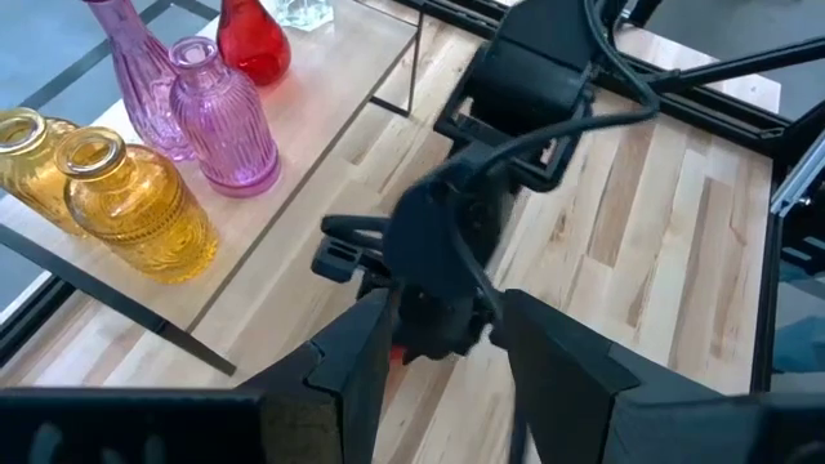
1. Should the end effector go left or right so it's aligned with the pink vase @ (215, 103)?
left
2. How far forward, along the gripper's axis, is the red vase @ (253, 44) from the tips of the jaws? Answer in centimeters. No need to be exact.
33 centimeters
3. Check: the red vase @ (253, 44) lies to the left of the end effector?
yes
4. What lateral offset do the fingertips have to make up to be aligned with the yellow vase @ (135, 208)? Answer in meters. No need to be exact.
left by 0.17 meters
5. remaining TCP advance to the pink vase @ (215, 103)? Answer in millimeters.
211 millimeters
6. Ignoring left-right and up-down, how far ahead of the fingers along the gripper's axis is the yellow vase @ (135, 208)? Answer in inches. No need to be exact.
5 inches
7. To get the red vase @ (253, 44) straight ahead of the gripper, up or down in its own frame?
up
